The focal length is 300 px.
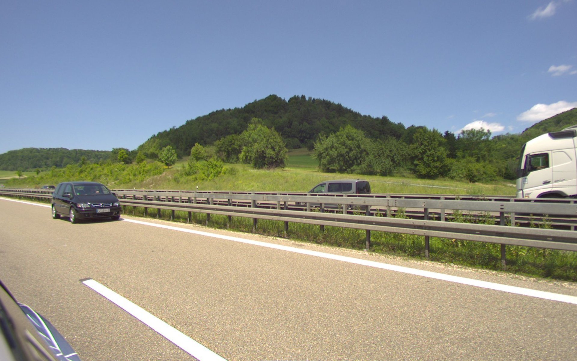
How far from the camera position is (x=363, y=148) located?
6857 centimetres

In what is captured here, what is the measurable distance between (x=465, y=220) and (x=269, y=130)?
66877 millimetres

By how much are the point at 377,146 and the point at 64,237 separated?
6103cm

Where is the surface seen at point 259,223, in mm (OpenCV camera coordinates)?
(-775, 1378, 9639)

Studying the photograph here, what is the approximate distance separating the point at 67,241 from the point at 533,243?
34.0 feet

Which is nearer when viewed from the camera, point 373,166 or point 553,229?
point 553,229

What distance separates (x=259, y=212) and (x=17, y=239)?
22.4 feet

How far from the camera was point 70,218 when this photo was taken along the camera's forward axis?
12.1 metres

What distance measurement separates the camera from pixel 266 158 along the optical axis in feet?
225

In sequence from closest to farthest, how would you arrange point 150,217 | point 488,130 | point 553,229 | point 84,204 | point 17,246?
point 553,229 → point 17,246 → point 84,204 → point 150,217 → point 488,130

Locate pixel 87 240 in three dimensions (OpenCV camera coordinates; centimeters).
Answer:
(-525, 159, 802)

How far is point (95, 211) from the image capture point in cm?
1238

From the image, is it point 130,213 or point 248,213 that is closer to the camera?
point 248,213

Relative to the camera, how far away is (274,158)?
2726 inches

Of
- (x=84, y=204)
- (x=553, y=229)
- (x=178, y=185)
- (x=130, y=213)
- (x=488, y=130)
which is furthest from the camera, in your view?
(x=488, y=130)

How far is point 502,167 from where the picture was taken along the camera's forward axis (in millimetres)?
57714

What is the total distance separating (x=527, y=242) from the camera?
493cm

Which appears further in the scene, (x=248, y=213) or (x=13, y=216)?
(x=13, y=216)

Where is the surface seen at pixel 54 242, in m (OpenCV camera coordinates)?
(-6.01, 1.61, 7.84)

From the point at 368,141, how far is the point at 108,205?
69253mm

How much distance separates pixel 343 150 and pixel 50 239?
190ft

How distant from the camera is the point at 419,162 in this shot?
59195 mm

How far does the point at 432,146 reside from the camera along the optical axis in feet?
189
